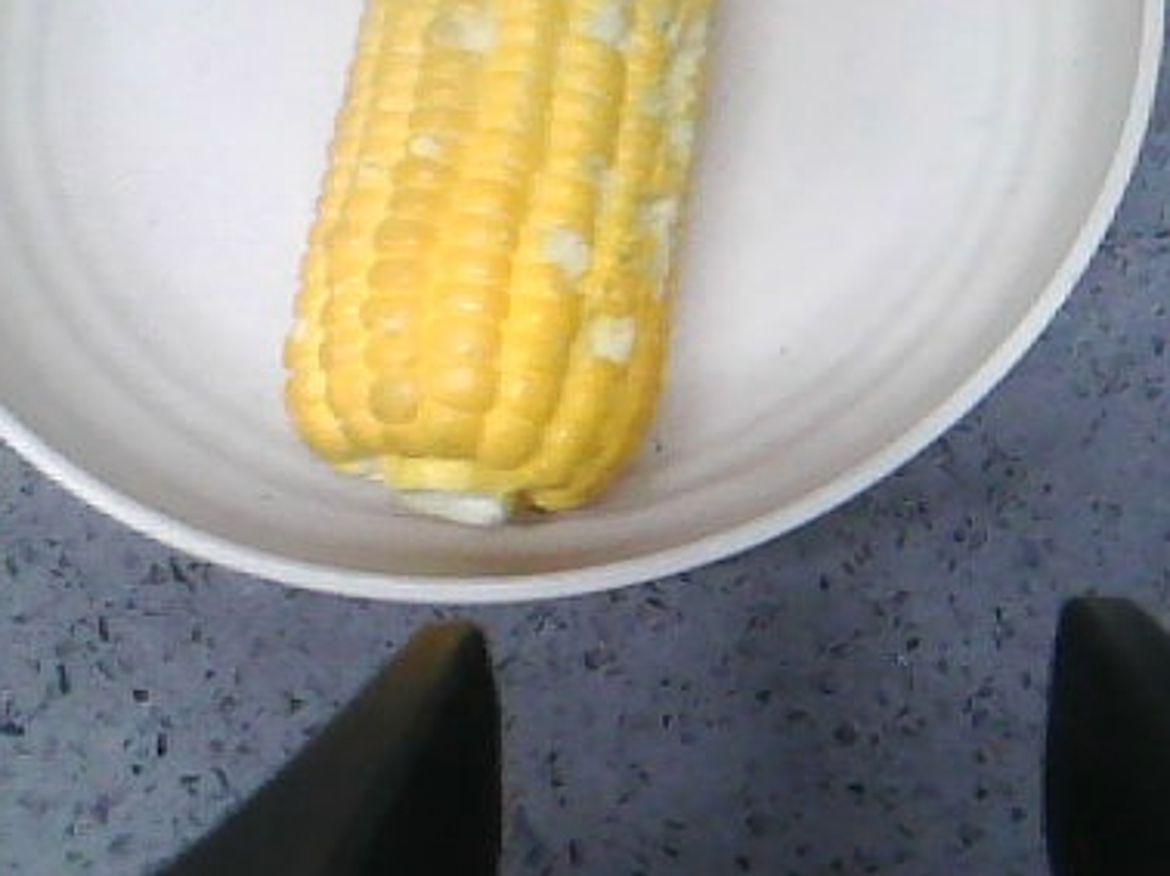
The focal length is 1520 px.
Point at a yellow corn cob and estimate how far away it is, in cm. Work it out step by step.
Location: (478, 345)
Edges: (360, 50), (700, 98)
Apparent span = √((700 - 360)² + (98 - 50)²) = 343 px
Physical span ≈ 4.4 cm
Depth = focal length × physical span / apparent span = 1520 × 4.4 / 343 = 19.5 cm
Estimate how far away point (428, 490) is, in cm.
19.1
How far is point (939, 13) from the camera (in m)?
0.244
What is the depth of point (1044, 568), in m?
0.219
